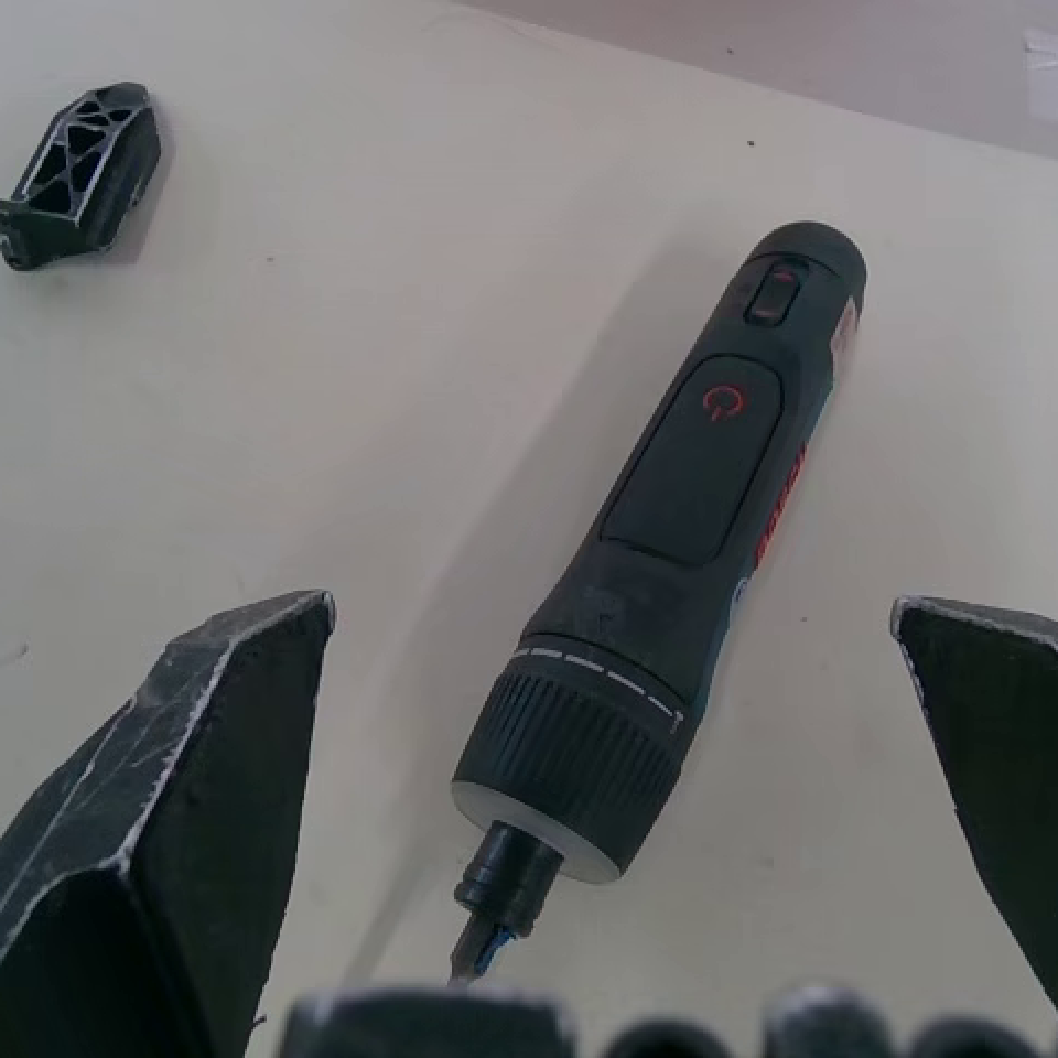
<question>From the camera, how far is the black electric screwdriver near (677, 607) in millimetres?</question>
<answer>146 mm</answer>
<question>I'd like to know the width of the black electric screwdriver near (677, 607). Give it in millimetres.</question>
<answer>29 mm</answer>
